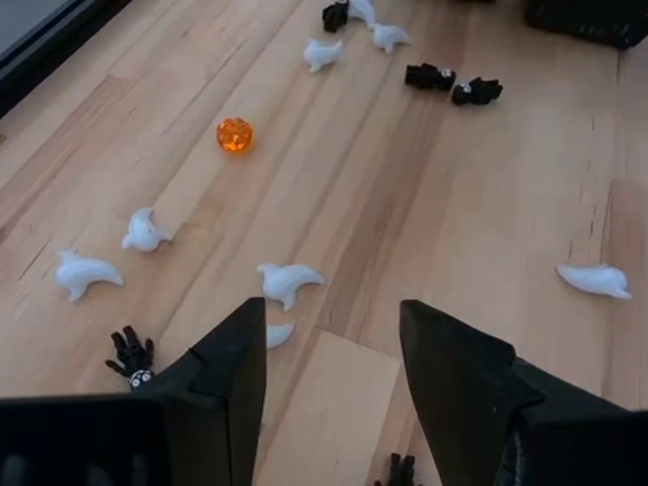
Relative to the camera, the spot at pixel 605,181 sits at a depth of 279 mm.
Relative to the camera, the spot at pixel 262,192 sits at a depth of 261 mm.
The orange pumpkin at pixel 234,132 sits 274 mm from the camera.
